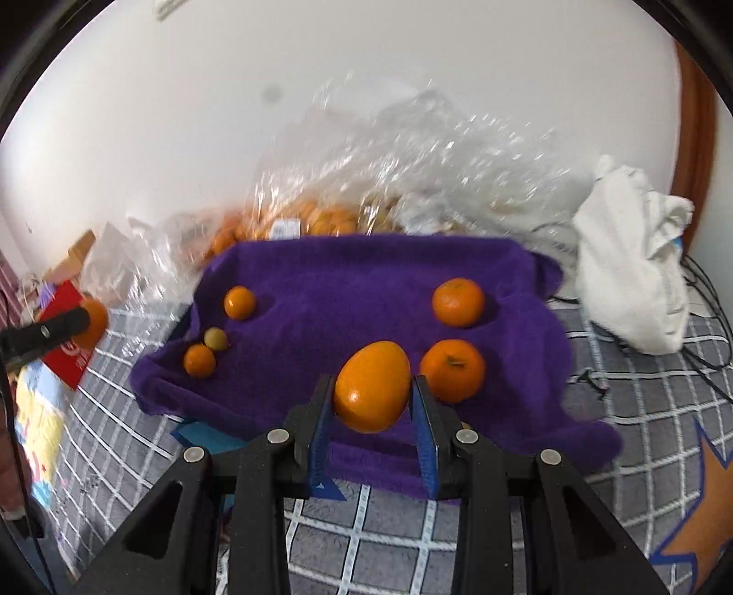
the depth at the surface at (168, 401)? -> 19.9 centimeters
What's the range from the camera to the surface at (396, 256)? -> 27.6 centimeters
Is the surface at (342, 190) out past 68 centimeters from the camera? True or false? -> false
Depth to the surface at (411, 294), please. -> 25.6 centimeters
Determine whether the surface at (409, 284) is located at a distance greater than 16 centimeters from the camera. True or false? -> true
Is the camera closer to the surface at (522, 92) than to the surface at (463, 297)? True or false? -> false
